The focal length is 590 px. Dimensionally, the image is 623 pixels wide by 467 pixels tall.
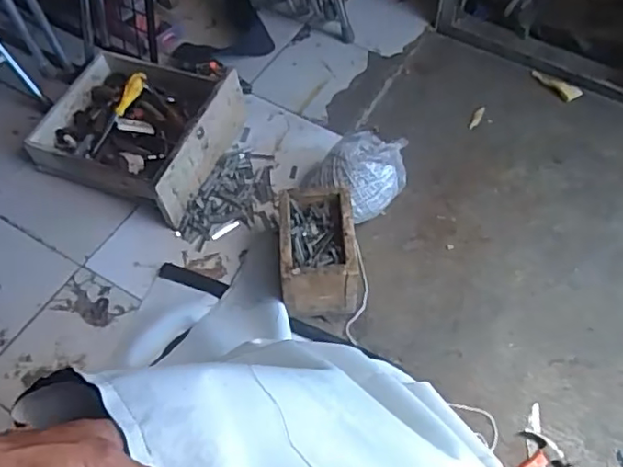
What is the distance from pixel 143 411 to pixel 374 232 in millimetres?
883

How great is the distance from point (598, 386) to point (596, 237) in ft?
1.108

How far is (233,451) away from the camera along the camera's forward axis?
0.465 m

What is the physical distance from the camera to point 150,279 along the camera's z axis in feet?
3.954

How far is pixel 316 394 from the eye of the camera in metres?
0.550

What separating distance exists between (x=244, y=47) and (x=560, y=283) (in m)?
0.935

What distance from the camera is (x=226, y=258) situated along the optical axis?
123.1 cm

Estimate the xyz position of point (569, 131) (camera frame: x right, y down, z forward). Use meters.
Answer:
(0.618, -0.242, 1.421)

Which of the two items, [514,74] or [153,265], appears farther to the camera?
[514,74]

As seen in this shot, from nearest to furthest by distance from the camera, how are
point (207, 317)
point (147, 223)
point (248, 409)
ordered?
point (248, 409) < point (207, 317) < point (147, 223)

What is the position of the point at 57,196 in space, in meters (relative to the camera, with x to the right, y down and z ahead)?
(-0.556, -0.080, 1.304)

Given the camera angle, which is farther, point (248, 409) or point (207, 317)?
point (207, 317)

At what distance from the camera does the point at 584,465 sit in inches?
40.01

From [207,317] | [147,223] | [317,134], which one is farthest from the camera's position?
[317,134]

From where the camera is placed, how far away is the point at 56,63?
1481mm

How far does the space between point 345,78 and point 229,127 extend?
1.134 ft

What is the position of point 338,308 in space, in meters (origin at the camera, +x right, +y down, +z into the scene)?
(0.053, 0.146, 1.139)

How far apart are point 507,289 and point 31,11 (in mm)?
1213

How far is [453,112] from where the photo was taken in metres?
1.461

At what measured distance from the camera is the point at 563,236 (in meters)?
1.272

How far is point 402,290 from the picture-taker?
121.0 centimetres

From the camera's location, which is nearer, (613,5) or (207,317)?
(207,317)

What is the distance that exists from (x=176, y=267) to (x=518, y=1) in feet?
3.609
